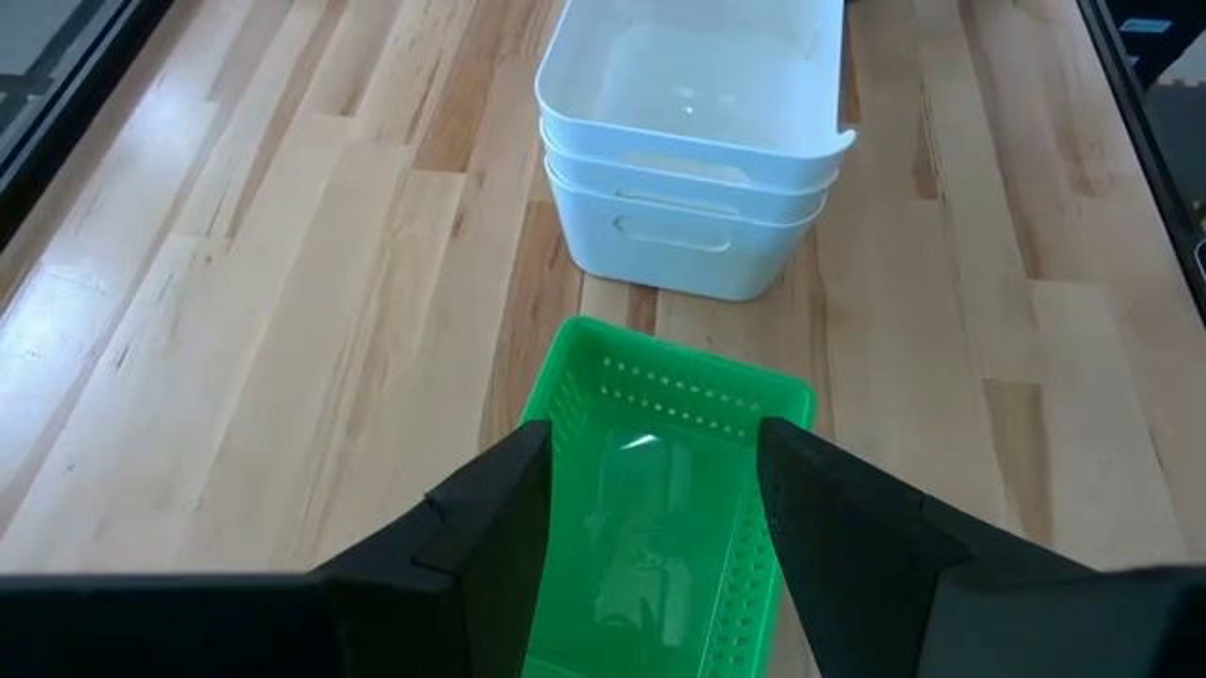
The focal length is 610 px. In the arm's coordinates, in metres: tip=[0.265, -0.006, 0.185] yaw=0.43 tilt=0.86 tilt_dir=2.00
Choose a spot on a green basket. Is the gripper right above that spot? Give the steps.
Green basket: at (660, 584)
Spot straight below the gripper: (633, 592)
Gap right in the picture ≈ 0.012 m
Gap up in the picture ≈ 0.003 m
Picture right, in the arm's axes = (cos(yaw), sin(yaw)) = (cos(0.43), sin(0.43)) = (0.909, 0.417)
Picture up, in the arm's axes = (-sin(yaw), cos(yaw)) = (-0.417, 0.909)
Move = gap right × picture right + gap up × picture up = 0.012 × (0.909, 0.417) + 0.003 × (-0.417, 0.909) = (0.010, 0.008) m
New position = tip + move = (0.265, -0.006) + (0.010, 0.008) = (0.275, 0.002) m
Length of the move = √(0.010² + 0.008²) = 0.013 m
Lined up (within 0.02 m)? 0.013 < 0.02, so yes
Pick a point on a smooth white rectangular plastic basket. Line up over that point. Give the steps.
Smooth white rectangular plastic basket: at (777, 208)
Spot straight below the gripper: (633, 592)
Gap right in the picture ≈ 0.063 m
Gap up in the picture ≈ 0.147 m
Picture right, in the arm's axes = (cos(yaw), sin(yaw)) = (cos(0.43), sin(0.43)) = (0.909, 0.417)
Picture up, in the arm's axes = (-sin(yaw), cos(yaw)) = (-0.417, 0.909)
Move = gap right × picture right + gap up × picture up = 0.063 × (0.909, 0.417) + 0.147 × (-0.417, 0.909) = (-0.004, 0.160) m
New position = tip + move = (0.265, -0.006) + (-0.004, 0.160) = (0.261, 0.154) m
Length of the move = √((-0.004)² + 0.160²) = 0.160 m
Already lined up (within 0.02 m)? 0.160 ≥ 0.02, so no
